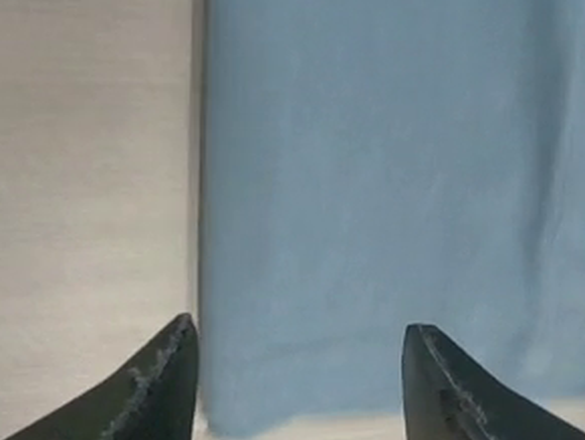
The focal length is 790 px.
### How much distance separates the camera from the point at (241,75)? (Unit: mm) Tell me briefly.
Approximately 222 millimetres.

### Range to the point at (358,128)? (Unit: mm) Answer in a sentence.
The depth is 236 millimetres.

### Camera-to-point at (142,1) range? (Unit: mm) Tell me briefly.
About 208 millimetres.

### Determine the distance from the point at (241,75) to the point at (142,1). (Unit: mm) Tell me briefly.
Roughly 33 millimetres.

### What's the distance from my viewpoint to the point at (237,382)? (Unit: mm) Answer in a sentence.
I'd estimate 259 millimetres.

